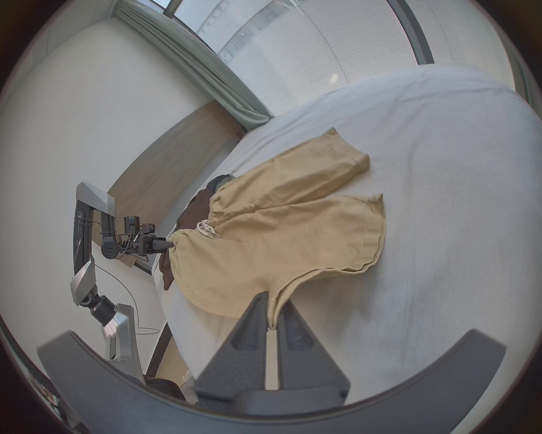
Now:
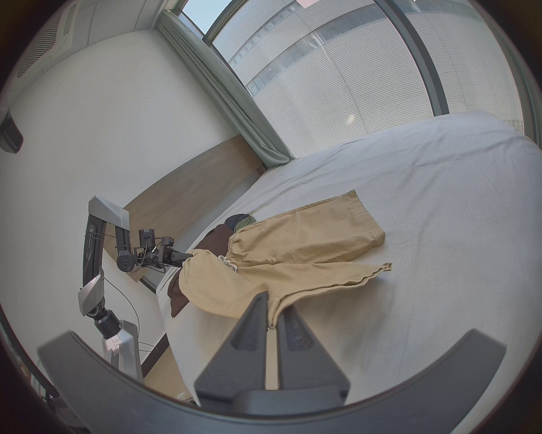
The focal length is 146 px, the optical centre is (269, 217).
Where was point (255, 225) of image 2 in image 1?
[235, 180]
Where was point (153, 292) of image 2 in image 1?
[149, 273]
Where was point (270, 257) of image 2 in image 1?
[248, 204]
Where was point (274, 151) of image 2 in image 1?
[252, 111]
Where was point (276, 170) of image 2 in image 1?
[256, 131]
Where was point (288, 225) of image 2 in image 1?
[267, 172]
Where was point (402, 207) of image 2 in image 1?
[387, 135]
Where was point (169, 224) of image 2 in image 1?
[153, 202]
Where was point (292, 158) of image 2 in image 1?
[272, 117]
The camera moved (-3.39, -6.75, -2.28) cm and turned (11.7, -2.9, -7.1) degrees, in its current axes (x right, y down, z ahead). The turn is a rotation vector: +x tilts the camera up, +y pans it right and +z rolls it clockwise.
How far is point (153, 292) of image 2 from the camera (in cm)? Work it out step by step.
Same point in image 1: (149, 273)
Lens distortion: too large to triangulate
Depth ≈ 72.3 cm
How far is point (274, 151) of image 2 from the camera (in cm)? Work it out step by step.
Same point in image 1: (252, 111)
Lens distortion: too large to triangulate
Depth ≈ 127.7 cm
